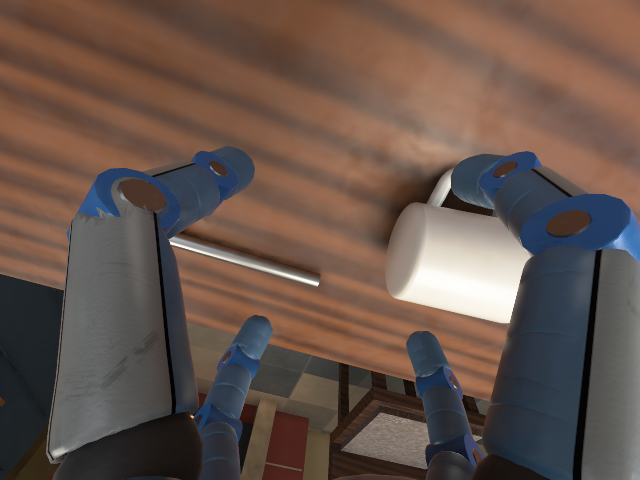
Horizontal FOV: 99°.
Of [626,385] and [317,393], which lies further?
[317,393]

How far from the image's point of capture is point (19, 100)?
221mm

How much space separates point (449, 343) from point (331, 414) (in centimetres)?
230.3

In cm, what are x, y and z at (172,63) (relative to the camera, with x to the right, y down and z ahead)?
(-10.6, -12.7, 19.7)

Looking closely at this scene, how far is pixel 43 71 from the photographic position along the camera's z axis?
0.207 meters

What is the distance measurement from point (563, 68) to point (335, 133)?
15.5cm

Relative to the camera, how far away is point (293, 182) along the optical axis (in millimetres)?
242

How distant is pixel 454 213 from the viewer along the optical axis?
0.204m

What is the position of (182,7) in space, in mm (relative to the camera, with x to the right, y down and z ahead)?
(-90, -151, 178)

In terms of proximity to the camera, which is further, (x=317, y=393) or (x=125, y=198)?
(x=317, y=393)

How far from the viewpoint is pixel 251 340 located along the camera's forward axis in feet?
0.495

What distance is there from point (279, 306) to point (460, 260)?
221 mm

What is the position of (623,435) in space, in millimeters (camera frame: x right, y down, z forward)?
(37, 24, 34)

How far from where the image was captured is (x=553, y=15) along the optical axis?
0.544 feet

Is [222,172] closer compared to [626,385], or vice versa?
[626,385]

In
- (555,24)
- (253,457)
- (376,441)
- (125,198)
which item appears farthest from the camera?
(253,457)

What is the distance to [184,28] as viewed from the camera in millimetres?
184

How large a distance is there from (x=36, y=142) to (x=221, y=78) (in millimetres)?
184

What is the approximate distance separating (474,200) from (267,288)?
0.859 feet

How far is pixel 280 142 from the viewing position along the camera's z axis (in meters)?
0.223

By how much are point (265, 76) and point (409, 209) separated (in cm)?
14.7

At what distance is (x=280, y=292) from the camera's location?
0.323m

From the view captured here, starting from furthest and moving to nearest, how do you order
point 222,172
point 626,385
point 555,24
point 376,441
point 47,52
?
point 376,441 > point 47,52 > point 555,24 > point 222,172 > point 626,385
